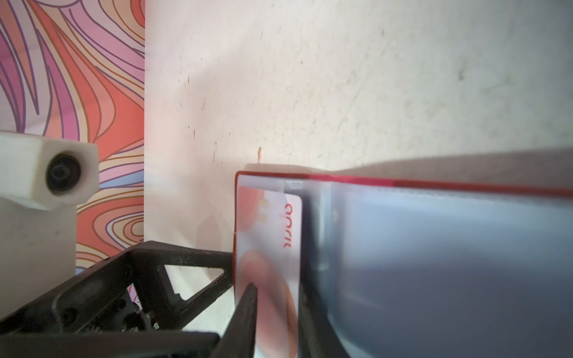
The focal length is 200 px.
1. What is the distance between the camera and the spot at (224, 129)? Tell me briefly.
Somewhere near 6.5 inches.
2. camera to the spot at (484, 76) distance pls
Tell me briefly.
The depth is 2.1 inches.
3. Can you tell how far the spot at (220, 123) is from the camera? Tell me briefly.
Roughly 6.7 inches.
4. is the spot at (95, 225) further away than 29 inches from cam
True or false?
False
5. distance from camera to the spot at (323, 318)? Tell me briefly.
2.7 inches or so.
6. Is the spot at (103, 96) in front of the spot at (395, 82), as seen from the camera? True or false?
False
